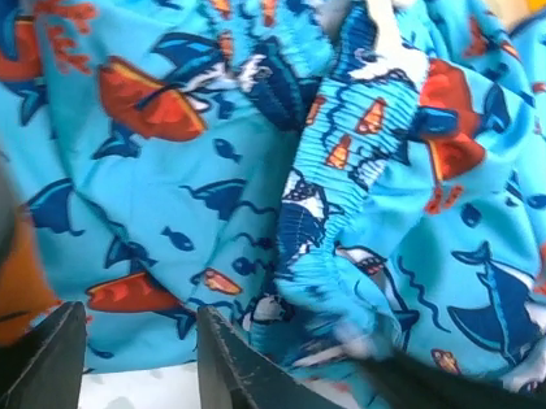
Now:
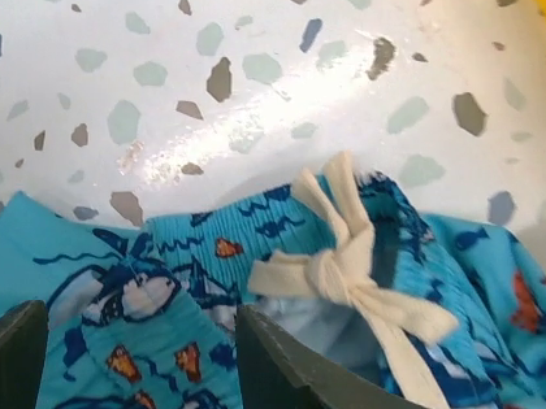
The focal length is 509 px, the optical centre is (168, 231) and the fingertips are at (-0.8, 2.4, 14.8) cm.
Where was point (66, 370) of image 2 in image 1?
[167, 4]
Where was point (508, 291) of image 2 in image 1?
[466, 30]
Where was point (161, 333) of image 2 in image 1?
out of view
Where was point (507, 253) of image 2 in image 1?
[465, 1]
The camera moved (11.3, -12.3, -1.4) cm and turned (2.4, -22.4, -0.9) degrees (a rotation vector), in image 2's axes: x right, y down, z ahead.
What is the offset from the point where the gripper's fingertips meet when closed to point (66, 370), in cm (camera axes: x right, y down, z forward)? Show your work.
In image 1: (167, 4)
Lens distortion: small
Without the rotation = (167, 4) rotated by (-2.4, 22.4, 0.9) degrees = (378, 14)
Shift in y = 14 - 370 = -356 px
Pixels from centre = 14 - 231 = -217 px
Depth = (focal length × move down - pixels from centre × move ahead) / shift = (509 × (-12.3) - (-217) × (-1.4)) / (-356) = (-6260.7 - 303.8) / (-356) = -6564.5 / (-356) = 18.4 cm
Right of the camera = (x - centre x) × depth / focal length = (66 - 168) × 18.4 / 509 = -3.7 cm
Down from the camera = (y - centre y) × depth / focal length = (370 - 231) × 18.4 / 509 = 5.0 cm
Offset = (right, down, depth) - fingertips = (-3.7, 5.0, 18.4) - (-0.8, 2.4, 14.8) = (-2.9, 2.6, 3.6) cm
Between the fingers? no
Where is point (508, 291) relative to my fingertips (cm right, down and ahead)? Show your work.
In image 1: (466, 30)
Lens distortion: small
Without the rotation = (466, 30) rotated by (-2.4, 22.4, 0.9) degrees = (830, -15)
Shift in x = 830 - 508 = 322 px
Pixels from centre = 830 - 168 = 662 px
Depth = (focal length × move right - pixels from centre × move ahead) / shift = (509 × 11.3 - 662 × (-1.4)) / 322 = (5751.7 - (-926.8)) / 322 = 6678.5 / 322 = 20.7 cm
Right of the camera ≈ 14.1 cm
Down from the camera ≈ 2.5 cm
Offset = (right, down, depth) - fingertips = (14.1, 2.5, 20.7) - (-0.8, 2.4, 14.8) = (14.9, 0.1, 5.9) cm
Between the fingers? no
